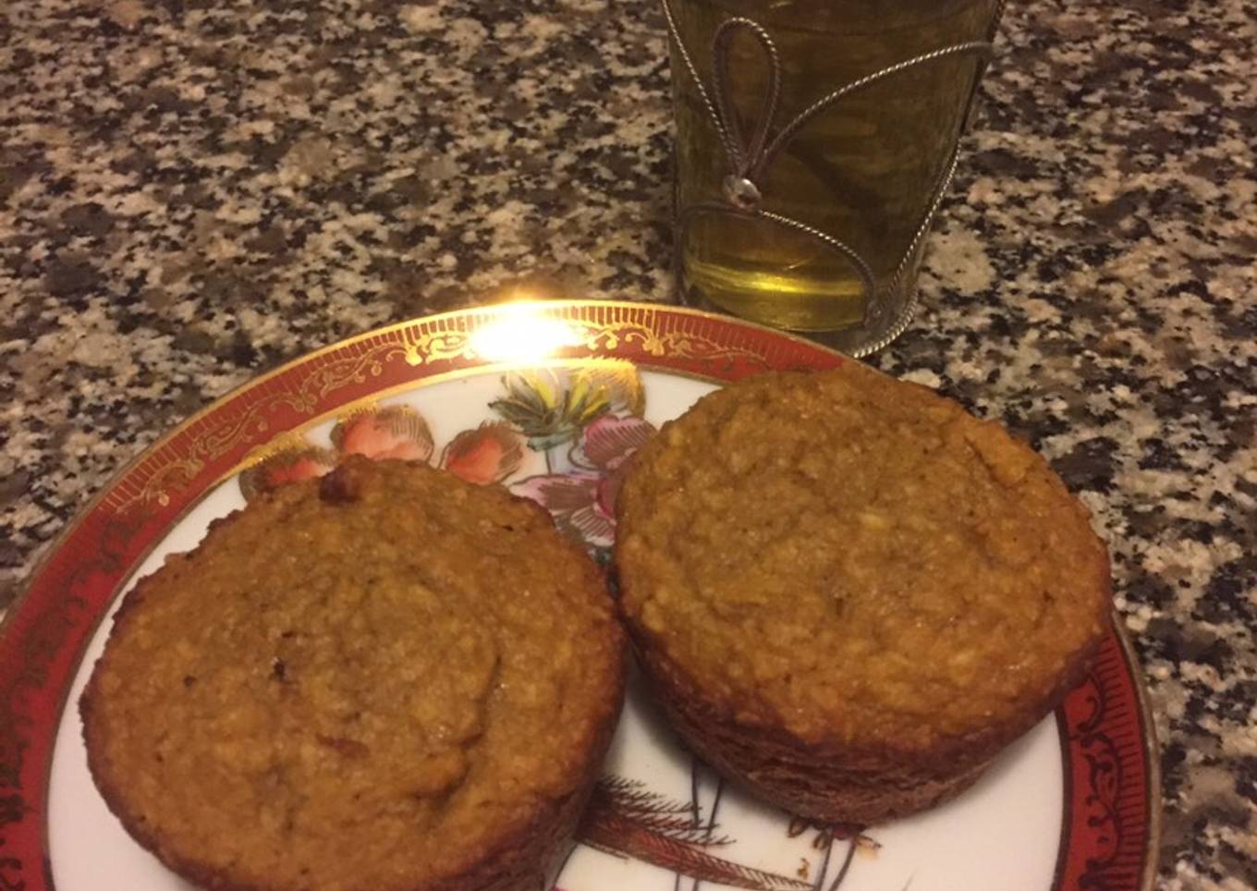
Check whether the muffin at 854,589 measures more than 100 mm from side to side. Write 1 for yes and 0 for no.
0
